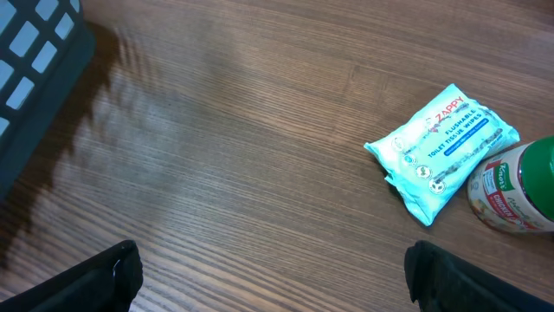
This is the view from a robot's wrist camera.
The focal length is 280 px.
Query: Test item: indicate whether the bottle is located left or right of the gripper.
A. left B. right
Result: B.
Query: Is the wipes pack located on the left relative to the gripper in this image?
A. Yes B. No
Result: B.
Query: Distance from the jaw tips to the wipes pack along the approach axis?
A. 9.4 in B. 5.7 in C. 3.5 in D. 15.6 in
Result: B.
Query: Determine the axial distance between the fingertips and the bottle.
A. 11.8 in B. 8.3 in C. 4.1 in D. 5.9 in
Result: C.
